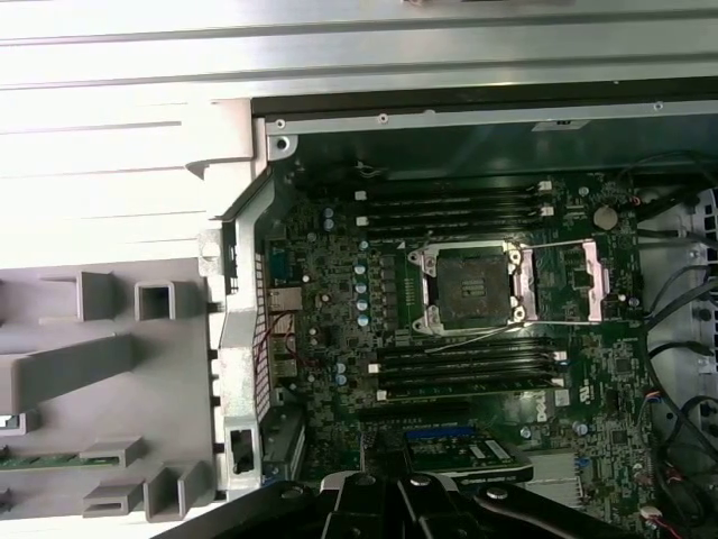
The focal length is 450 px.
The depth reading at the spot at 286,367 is 13.5 inches.
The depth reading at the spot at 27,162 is 14.9 inches.
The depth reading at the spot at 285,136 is 8.5 inches.
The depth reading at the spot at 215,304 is 14.9 inches.
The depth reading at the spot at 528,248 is 14.2 inches.
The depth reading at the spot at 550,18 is 15.5 inches.
